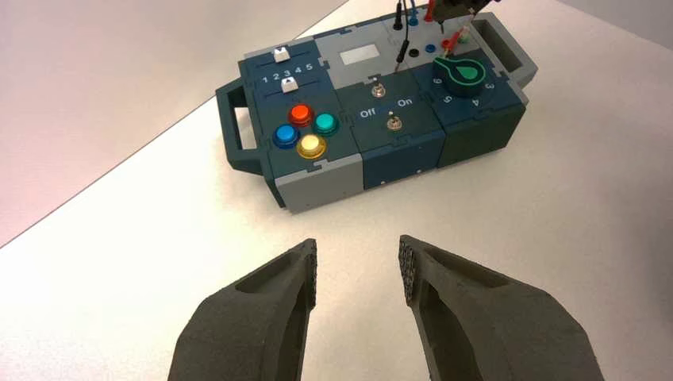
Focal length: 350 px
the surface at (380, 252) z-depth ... 16.4 in.
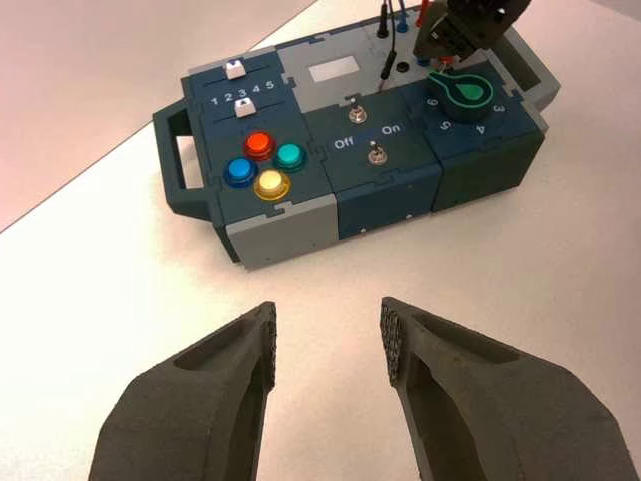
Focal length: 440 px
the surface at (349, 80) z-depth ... 17.6 in.
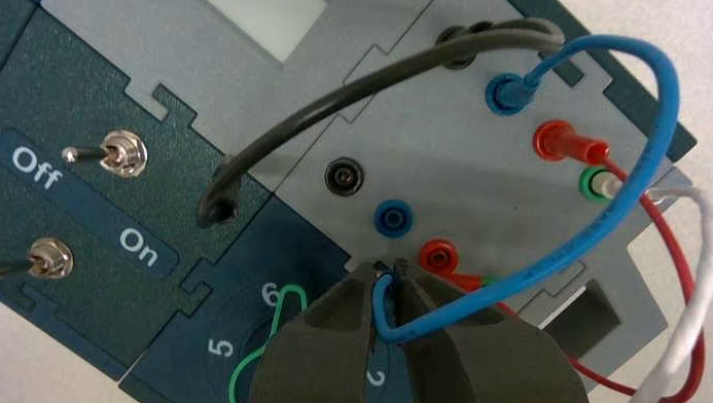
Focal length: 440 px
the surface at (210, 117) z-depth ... 5.9 in.
